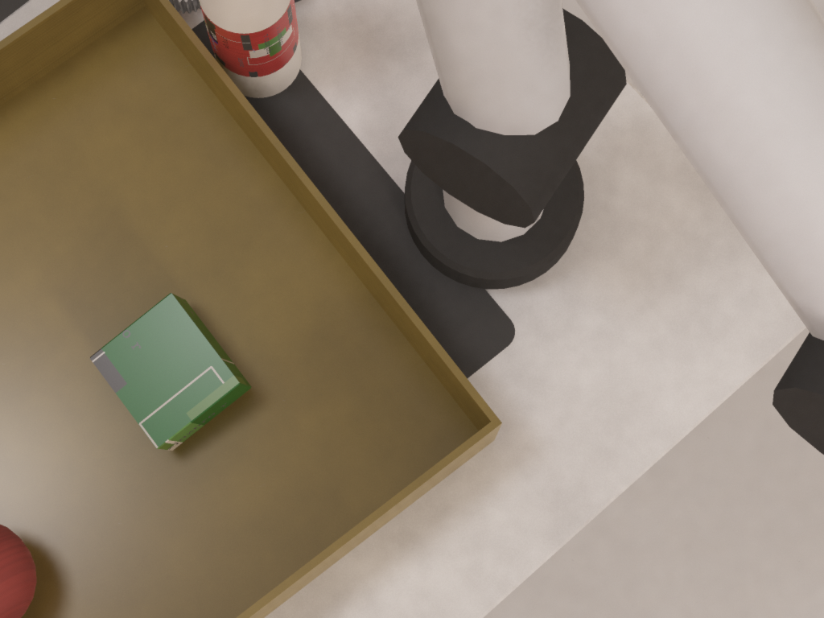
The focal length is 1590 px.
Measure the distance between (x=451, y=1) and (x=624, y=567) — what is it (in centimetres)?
108.8

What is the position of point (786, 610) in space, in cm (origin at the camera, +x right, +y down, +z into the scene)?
(40.3, 32.4, 170.8)

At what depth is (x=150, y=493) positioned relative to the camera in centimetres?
105.1

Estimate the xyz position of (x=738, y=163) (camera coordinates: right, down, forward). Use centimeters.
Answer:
(12.2, -5.4, 59.3)

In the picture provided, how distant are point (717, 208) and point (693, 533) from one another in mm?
702

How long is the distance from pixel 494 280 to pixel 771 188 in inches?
18.56

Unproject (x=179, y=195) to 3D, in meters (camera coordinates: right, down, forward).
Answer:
(-0.161, -0.079, 1.098)

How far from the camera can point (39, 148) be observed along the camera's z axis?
1104 millimetres

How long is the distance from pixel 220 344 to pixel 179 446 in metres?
0.074

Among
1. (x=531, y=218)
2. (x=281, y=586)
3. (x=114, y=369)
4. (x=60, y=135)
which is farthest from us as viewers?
(x=60, y=135)

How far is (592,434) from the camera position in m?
1.067

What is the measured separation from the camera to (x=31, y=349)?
3.516ft

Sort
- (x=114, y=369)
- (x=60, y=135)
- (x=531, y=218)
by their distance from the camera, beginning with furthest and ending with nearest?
(x=60, y=135), (x=114, y=369), (x=531, y=218)

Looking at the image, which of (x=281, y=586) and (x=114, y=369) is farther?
(x=114, y=369)

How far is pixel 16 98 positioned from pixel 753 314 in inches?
20.99

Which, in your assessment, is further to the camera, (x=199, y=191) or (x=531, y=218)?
(x=199, y=191)

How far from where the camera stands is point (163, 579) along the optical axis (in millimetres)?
1039

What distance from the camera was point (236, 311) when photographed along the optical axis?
1080 mm

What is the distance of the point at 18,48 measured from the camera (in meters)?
1.059

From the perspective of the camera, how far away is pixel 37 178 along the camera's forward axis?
3.605 feet

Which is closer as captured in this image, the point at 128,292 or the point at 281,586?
the point at 281,586

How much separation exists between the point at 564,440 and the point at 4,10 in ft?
3.039

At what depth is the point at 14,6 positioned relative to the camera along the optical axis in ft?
5.604
